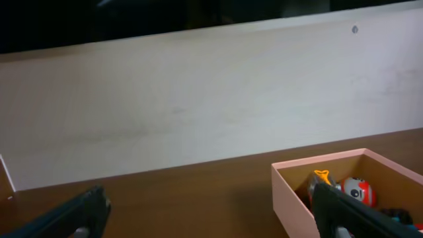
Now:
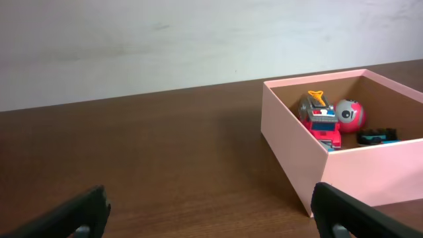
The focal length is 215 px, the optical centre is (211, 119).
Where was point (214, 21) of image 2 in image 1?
[224, 104]
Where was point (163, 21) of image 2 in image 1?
[181, 106]
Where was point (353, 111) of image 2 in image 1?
[362, 190]
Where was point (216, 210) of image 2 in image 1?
out of view
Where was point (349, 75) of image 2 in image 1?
[351, 153]
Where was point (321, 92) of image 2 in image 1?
[327, 172]
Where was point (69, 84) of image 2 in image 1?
[94, 161]
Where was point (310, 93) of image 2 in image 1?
[316, 173]
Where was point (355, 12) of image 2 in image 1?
[350, 90]
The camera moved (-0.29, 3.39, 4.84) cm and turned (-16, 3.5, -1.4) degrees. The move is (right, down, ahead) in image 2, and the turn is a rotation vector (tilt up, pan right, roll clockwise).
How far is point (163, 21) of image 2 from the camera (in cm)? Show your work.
Same point in image 1: (181, 106)
Lens distortion: small
Without the rotation = (181, 106) rotated by (16, -3.5, 1.4) degrees = (166, 42)
Parallax in y = 42 − 21 = 21 px
Pixels from centre = 42 − 119 = -77 px
Depth = (focal length × move down − pixels from centre × move ahead) / parallax = (215 × 3.39 − (-77) × 4.84) / 21 = (728.85 − (-372.68)) / 21 = 1101.53 / 21 = 52.5 cm
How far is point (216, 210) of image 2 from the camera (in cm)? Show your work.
Same point in image 1: out of view, so can't triangulate
Depth ≈ 27.9 cm
